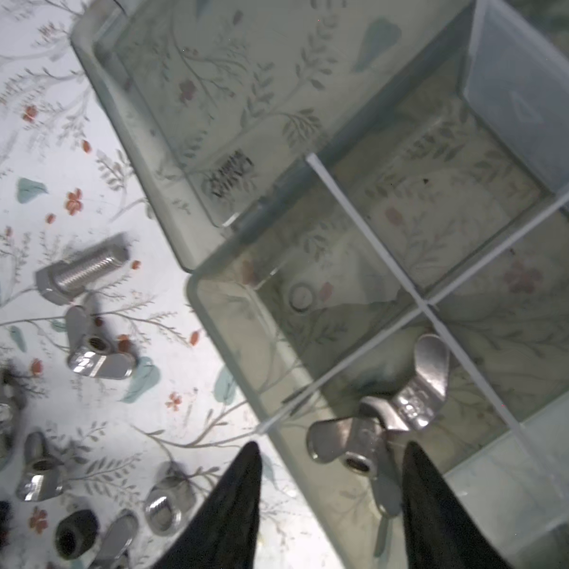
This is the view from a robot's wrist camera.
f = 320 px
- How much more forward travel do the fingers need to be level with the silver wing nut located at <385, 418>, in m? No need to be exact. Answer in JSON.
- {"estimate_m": 0.04}
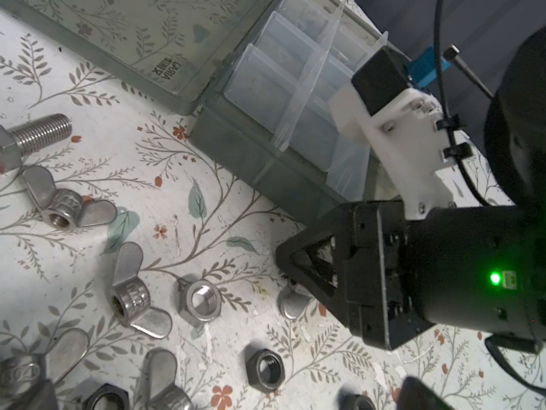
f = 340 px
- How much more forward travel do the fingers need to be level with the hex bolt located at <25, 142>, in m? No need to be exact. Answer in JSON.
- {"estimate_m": 0.14}
